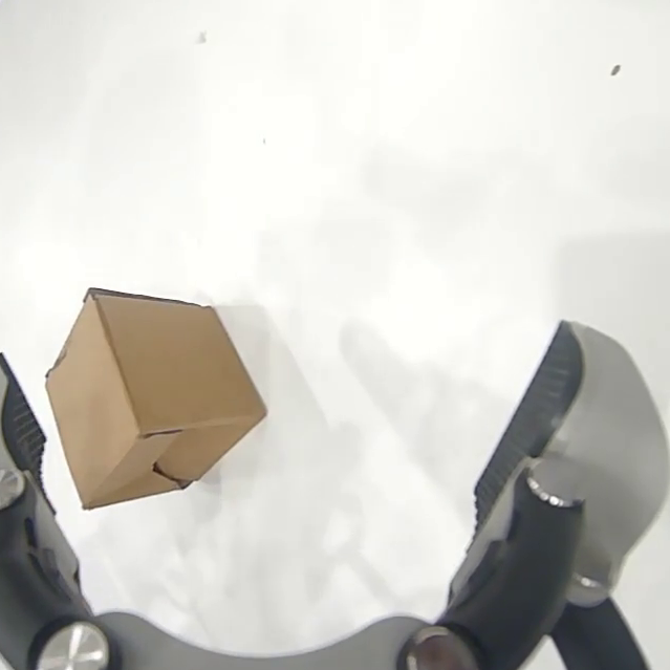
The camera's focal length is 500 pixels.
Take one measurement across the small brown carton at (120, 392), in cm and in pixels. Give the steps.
Physical span ≈ 11.2 cm
Edges: (52, 413), (240, 357)
Span in pixels = √((240 − 52)² + (413 − 357)²) = 196 px
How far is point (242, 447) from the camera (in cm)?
29.0
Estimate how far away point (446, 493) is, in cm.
20.8
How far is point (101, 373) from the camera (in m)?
0.24
